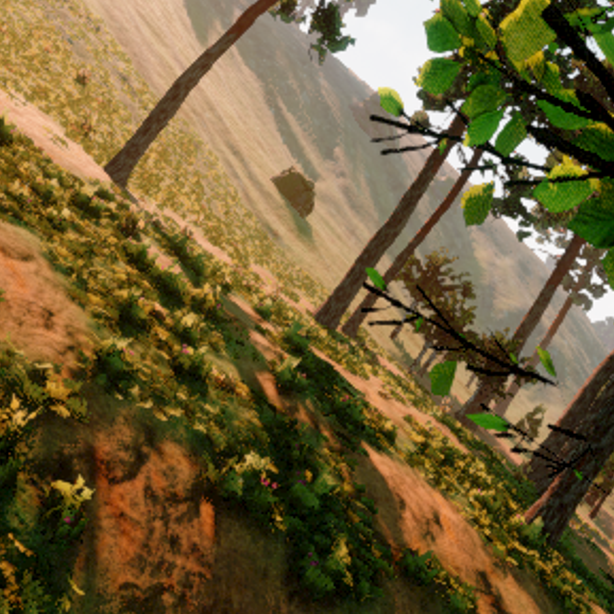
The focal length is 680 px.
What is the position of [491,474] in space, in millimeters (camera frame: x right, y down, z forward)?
(4288, 3790, 16362)

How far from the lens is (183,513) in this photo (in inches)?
287

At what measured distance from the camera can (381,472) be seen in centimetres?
1094

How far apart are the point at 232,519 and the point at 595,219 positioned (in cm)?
626

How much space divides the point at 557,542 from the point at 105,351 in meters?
12.2

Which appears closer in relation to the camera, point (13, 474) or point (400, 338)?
point (13, 474)

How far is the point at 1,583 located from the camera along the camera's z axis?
5362mm

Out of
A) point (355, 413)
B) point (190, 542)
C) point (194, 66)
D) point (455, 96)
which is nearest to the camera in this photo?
point (190, 542)

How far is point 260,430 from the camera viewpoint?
30.1ft

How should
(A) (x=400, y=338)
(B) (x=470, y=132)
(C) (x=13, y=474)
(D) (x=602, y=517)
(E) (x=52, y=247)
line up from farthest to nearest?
(D) (x=602, y=517)
(A) (x=400, y=338)
(E) (x=52, y=247)
(C) (x=13, y=474)
(B) (x=470, y=132)

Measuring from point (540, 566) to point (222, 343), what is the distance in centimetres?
677

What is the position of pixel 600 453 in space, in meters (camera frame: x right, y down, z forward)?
(6.23, 3.02, 14.95)

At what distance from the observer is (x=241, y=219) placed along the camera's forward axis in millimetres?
36313

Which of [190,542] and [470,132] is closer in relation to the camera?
[470,132]

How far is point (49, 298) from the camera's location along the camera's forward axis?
812 cm

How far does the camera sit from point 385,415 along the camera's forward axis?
550 inches

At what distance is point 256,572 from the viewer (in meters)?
7.54

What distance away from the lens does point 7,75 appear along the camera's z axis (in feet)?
71.3

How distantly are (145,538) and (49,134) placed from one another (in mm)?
14238

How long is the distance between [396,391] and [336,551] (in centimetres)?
1065

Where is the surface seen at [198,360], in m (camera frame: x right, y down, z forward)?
(-1.45, 0.66, 9.21)

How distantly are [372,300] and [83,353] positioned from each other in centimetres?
2749

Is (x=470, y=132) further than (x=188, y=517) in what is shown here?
No
